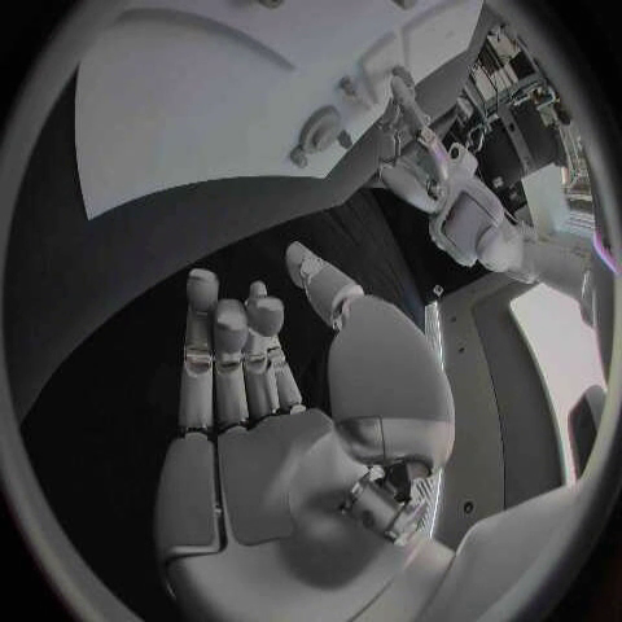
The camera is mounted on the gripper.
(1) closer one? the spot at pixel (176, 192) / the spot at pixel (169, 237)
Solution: the spot at pixel (176, 192)
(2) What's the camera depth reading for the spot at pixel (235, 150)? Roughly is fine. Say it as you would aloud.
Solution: one hundred thirty-five millimetres
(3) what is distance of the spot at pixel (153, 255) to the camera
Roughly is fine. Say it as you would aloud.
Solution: one hundred fifty-nine millimetres
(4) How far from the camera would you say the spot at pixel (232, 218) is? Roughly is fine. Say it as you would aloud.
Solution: two hundred forty-five millimetres
